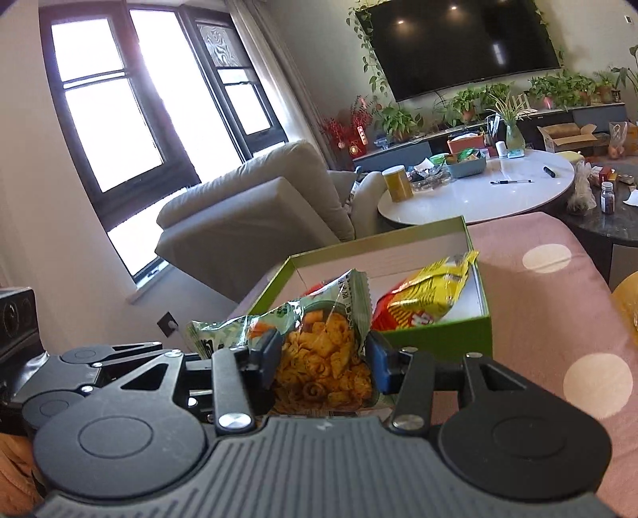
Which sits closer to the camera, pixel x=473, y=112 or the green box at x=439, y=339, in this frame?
The green box at x=439, y=339
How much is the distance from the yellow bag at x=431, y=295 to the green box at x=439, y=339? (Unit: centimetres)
3.9cm
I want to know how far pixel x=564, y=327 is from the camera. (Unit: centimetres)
20.9cm
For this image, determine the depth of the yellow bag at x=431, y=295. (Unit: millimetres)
240mm
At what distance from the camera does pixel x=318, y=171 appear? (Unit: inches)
29.0in
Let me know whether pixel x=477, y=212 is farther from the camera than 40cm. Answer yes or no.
Yes
